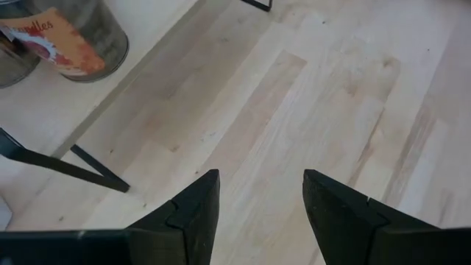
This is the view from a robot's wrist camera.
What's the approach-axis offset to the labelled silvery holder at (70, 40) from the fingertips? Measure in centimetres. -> 10.6 cm in the pointing direction.
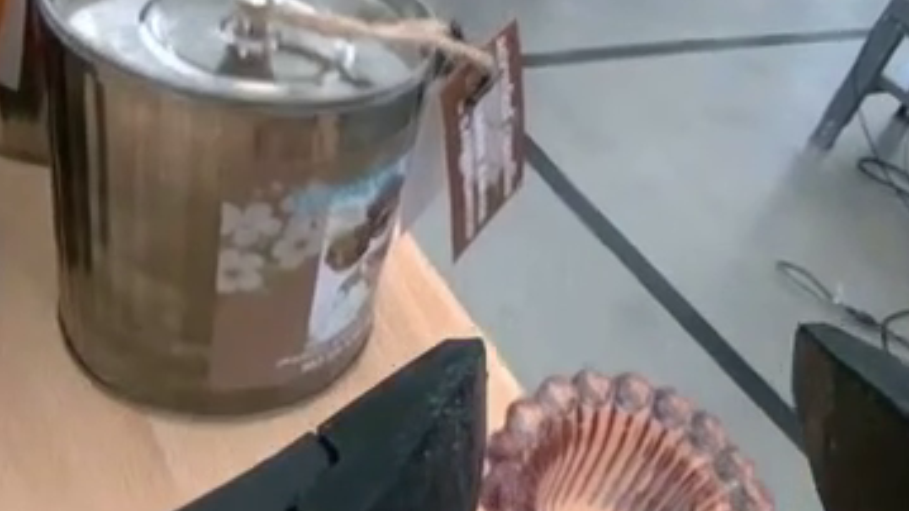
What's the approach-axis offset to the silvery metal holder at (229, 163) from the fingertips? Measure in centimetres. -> 4.4 cm in the pointing direction.
